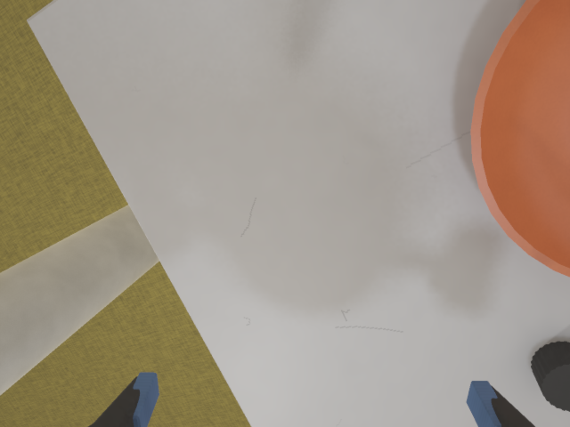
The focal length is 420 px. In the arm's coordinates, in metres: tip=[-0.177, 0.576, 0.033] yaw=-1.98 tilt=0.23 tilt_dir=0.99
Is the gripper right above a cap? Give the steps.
Cap: at (553, 373)
Spot straight below the gripper: (337, 287)
Gap right in the picture ~ 0.090 m
Gap up in the picture ~ -0.017 m
Picture right, in the arm's axes = (cos(yaw), sin(yaw)) = (cos(-1.98), sin(-1.98)) = (-0.398, -0.917)
Picture up, in the arm's axes = (-sin(yaw), cos(yaw)) = (0.917, -0.398)
Move = gap right * picture right + gap up * picture up = 0.090 * (-0.398, -0.917) + (-0.017) * (0.917, -0.398) = (-0.051, -0.076) m
New position = tip + move = (-0.177, 0.576) + (-0.051, -0.076) = (-0.228, 0.500) m
Distance to move = sqrt((-0.051)**2 + (-0.076)**2) = 0.092 m
Lined up (within 0.02 m)? 0.092 >= 0.02, so no
